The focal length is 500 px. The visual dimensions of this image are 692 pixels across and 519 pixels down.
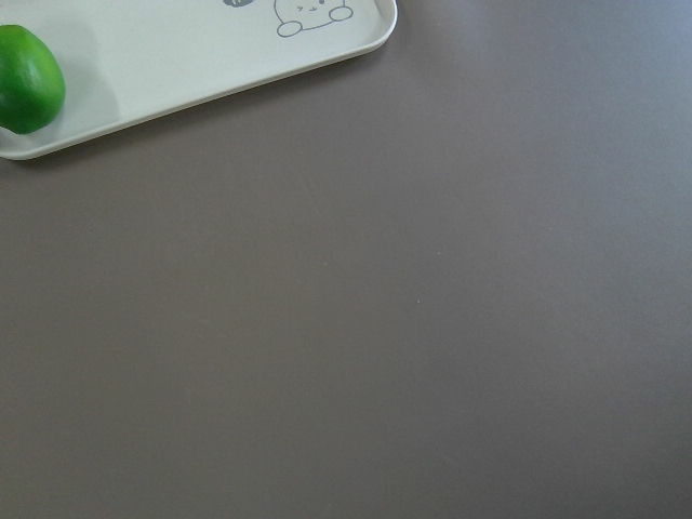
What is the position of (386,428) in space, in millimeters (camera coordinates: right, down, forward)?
(25, 104, 315)

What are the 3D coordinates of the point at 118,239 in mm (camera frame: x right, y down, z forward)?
(-149, -15, 328)

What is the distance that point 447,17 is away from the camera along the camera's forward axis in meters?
0.385

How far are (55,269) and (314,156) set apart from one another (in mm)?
184

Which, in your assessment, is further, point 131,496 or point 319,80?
point 319,80

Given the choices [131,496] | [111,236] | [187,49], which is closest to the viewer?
[131,496]

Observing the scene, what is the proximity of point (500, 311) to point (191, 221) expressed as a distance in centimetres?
21.5

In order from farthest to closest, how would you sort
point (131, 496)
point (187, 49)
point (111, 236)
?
point (187, 49)
point (111, 236)
point (131, 496)

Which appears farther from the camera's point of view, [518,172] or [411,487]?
[518,172]

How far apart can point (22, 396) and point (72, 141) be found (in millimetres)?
165

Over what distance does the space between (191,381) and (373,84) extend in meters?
0.241

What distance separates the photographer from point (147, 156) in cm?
34.2

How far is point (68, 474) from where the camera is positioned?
0.296 metres

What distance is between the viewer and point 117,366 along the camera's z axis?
0.311 metres

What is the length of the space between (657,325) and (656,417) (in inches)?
2.41

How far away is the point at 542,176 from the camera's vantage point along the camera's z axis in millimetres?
362

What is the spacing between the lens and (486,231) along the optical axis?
349 millimetres

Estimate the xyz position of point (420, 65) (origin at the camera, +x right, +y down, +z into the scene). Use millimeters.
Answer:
(55, -147, 374)

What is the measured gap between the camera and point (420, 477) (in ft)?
1.018

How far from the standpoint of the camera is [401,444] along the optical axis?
0.314 metres

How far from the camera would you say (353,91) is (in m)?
0.365

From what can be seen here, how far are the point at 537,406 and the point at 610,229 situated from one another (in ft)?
0.447

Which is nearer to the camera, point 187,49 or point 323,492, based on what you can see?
point 323,492
